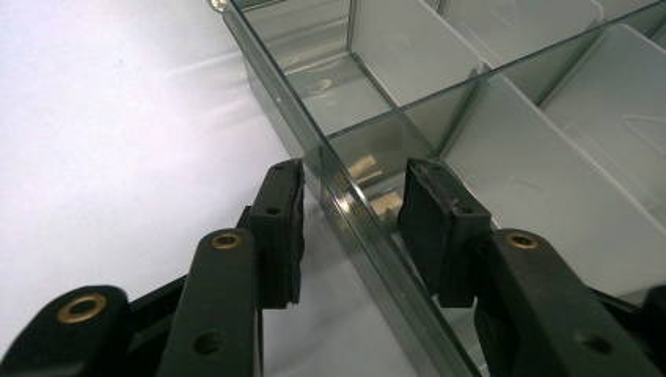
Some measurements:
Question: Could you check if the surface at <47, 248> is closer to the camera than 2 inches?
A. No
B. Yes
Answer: A

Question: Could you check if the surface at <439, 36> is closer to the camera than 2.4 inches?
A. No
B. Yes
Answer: A

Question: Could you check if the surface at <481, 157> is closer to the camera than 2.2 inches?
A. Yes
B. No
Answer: B

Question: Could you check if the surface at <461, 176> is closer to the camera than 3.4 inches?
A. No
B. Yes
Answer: A

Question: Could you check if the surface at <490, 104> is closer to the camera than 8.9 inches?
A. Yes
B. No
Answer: A

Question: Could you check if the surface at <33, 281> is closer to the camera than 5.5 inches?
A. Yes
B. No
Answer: A

